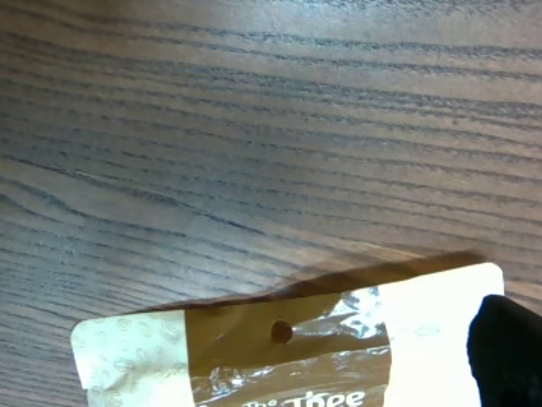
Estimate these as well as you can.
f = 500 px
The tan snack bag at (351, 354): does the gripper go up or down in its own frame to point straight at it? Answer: down
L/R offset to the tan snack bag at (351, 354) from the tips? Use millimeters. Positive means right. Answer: +51
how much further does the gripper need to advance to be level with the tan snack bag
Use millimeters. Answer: 51
